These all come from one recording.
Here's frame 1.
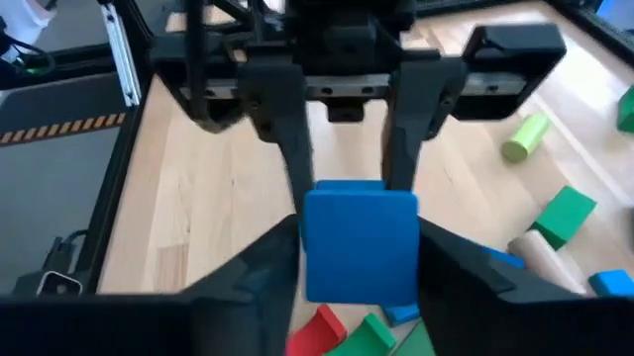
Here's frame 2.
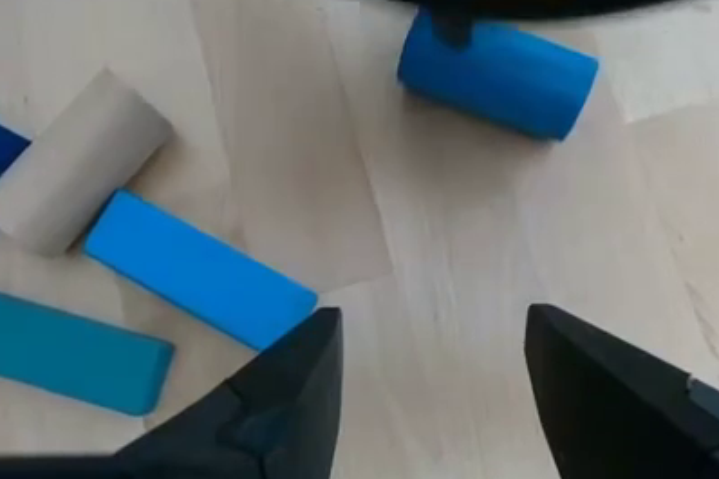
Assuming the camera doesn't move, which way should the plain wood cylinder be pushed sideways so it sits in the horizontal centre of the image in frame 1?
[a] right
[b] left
[b] left
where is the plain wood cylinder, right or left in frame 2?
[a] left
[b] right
[a] left
